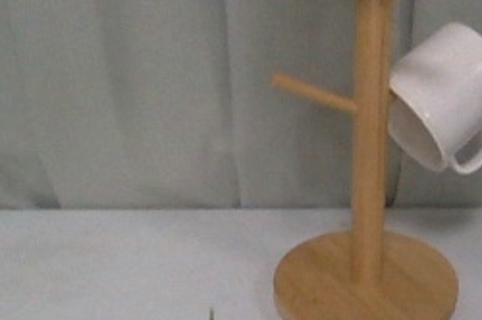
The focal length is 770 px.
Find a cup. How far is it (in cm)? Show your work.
Position in the image: (452, 85)
Endpoints: (446, 168), (452, 23)
Size in pixels = sqrt((452 - 446)**2 + (168 - 23)**2) = 145 px
Physical size ~ 9.0 cm
Depth = focal length * physical size / size in pixels = 770 * 9.0 / 145 = 47.8 cm
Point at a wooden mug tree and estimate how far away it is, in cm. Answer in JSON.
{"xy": [365, 288], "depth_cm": 51.8}
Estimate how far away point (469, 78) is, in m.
0.461
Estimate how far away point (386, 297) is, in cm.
51.1
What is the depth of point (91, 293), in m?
0.535
